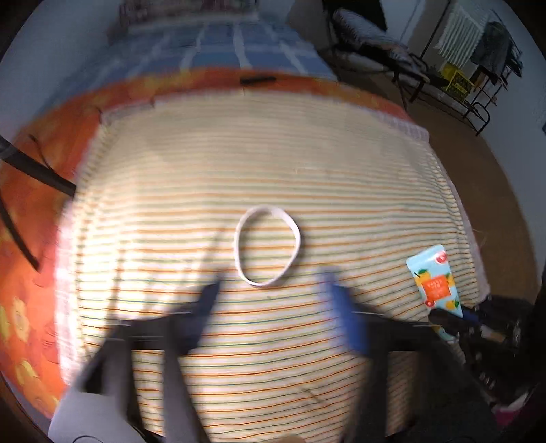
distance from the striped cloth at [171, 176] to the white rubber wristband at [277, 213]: 11.8 cm.
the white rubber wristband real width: 6.1 cm.
